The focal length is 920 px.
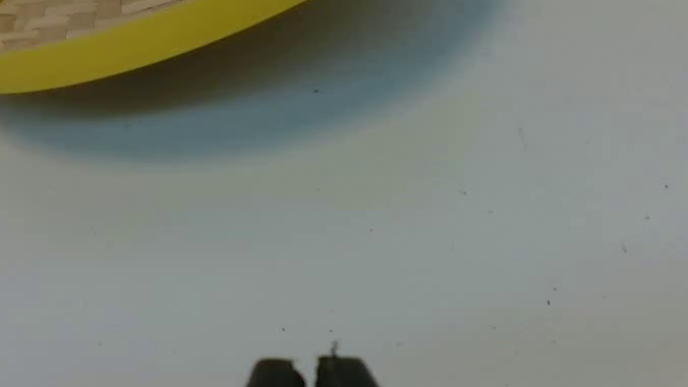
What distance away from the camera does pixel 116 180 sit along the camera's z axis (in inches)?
14.39

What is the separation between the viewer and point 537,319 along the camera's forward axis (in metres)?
0.29

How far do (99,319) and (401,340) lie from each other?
10.3 centimetres

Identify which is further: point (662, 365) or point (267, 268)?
point (267, 268)

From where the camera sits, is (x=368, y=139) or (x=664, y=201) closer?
(x=664, y=201)

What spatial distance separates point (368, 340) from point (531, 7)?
0.21 metres

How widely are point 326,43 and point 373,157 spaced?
8.9 centimetres

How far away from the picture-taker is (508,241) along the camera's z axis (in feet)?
1.05

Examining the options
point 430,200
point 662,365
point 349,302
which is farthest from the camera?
point 430,200

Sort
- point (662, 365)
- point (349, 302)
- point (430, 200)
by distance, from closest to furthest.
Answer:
point (662, 365), point (349, 302), point (430, 200)

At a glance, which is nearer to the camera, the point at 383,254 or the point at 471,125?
the point at 383,254

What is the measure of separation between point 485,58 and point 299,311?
161mm

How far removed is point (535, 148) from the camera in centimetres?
35.7

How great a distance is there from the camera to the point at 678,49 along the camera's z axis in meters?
0.40

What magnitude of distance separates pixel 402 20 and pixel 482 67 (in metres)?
0.06

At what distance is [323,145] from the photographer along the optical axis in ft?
1.22

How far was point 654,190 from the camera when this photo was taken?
33.4 centimetres

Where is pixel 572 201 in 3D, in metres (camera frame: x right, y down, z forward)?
(0.081, 0.003, 0.334)

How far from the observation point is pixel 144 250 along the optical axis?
0.33 m

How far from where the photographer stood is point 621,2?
1.417ft

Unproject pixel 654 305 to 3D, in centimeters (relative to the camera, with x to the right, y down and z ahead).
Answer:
(9.7, 3.5, 29.4)

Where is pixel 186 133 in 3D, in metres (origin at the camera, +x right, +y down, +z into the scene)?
(-0.066, -0.025, 0.385)

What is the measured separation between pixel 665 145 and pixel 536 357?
0.12 meters
